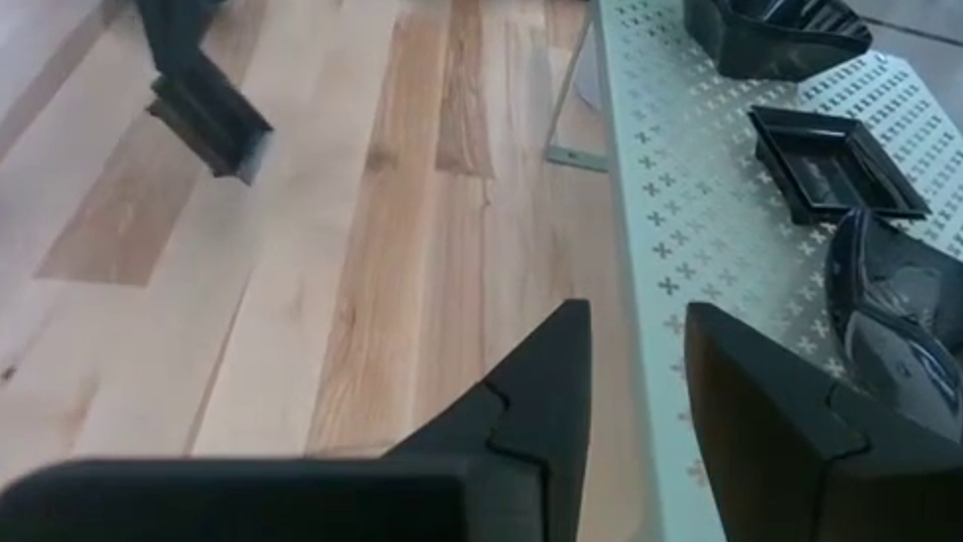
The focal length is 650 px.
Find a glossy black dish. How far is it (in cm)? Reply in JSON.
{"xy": [778, 32], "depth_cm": 30.3}
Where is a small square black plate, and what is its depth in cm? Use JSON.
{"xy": [821, 153], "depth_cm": 29.3}
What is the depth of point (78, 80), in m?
0.389
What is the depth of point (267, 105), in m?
0.421
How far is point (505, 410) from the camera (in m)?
0.068
